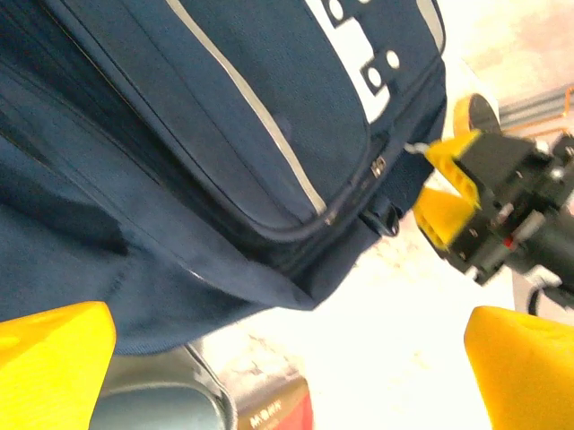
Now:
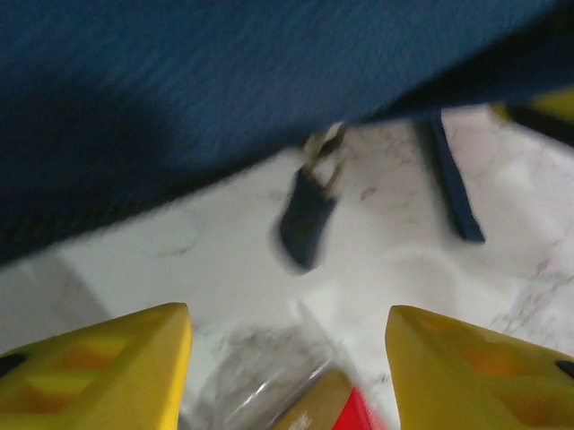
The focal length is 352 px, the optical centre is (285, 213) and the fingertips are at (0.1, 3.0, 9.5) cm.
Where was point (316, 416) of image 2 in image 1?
[284, 403]
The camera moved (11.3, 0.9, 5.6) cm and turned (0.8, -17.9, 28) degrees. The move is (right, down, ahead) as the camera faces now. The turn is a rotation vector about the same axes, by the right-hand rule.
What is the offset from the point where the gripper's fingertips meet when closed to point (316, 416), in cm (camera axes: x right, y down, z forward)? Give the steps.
In image 1: (284, 403)
Lens distortion: small
Corrected for the turn = (284, 403) rotated by (-0.8, 17.9, -28) degrees = (496, 375)
Disparity in x = 496 - 316 = 180 px
Pixels from centre = 496 - 285 = 211 px
Depth = (focal length * move right - pixels from centre * move ahead) / disparity = (352 * 11.3 - 211 * 5.6) / 180 = (3977.6 - 1181.6) / 180 = 2796 / 180 = 15.5 cm
Right of the camera = (x - centre x) * depth / focal length = (316 - 285) * 15.5 / 352 = 1.4 cm
Down from the camera = (y - centre y) * depth / focal length = (416 - 213) * 15.5 / 352 = 8.9 cm
Offset = (right, down, depth) - fingertips = (1.4, 8.9, 15.5) - (0.1, 3.0, 9.5) = (1.3, 5.9, 6.0) cm
Between the fingers? no
